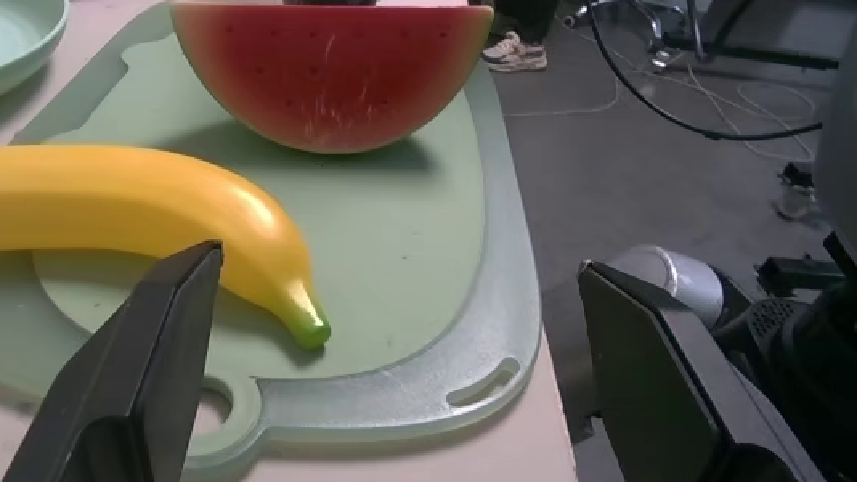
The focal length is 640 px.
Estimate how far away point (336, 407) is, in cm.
17.2
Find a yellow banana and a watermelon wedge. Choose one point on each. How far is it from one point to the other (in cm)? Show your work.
Yellow banana: pixel (39, 196), depth: about 18.6 cm
Watermelon wedge: pixel (321, 77), depth: about 24.5 cm
Offset across the image: about 9.5 cm
Depth offset = 24.5 - 18.6 = 5.9 cm
Distance = sqrt(offset across the image^2 + depth offset^2) = sqrt(9.5^2 + 5.9^2) = 11.2 cm
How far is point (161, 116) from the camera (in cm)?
28.2
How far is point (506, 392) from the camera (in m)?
0.183
